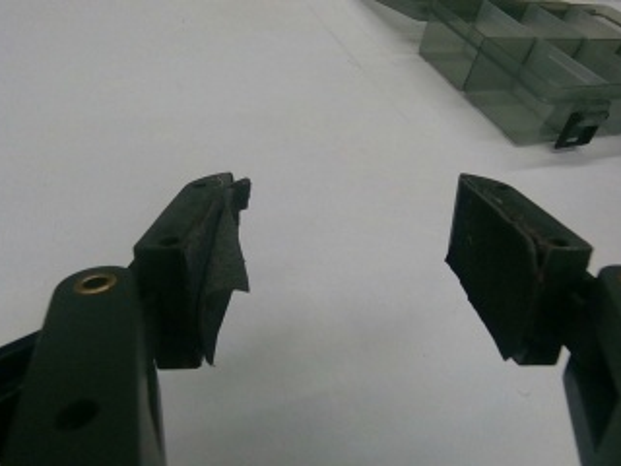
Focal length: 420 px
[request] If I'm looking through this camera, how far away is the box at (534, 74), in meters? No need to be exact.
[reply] ~0.23 meters
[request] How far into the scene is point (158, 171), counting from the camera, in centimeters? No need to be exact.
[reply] ~20 centimeters
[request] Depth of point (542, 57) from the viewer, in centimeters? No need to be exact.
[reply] ~28 centimeters
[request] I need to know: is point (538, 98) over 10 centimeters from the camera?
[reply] yes
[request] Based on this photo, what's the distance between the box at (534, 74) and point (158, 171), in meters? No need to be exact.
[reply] ~0.21 meters
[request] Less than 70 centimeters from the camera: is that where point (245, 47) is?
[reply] yes
